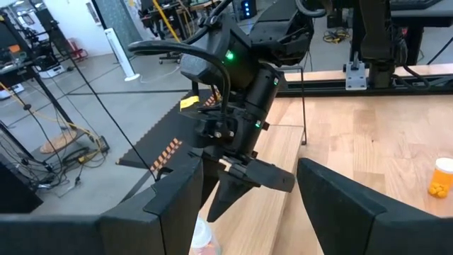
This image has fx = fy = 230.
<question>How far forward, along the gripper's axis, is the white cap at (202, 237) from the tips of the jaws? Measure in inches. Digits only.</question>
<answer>4.7</answer>
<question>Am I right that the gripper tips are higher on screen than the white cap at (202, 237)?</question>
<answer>yes</answer>
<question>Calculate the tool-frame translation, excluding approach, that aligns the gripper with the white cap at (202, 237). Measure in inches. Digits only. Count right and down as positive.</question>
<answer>(-1.7, 6.4)</answer>
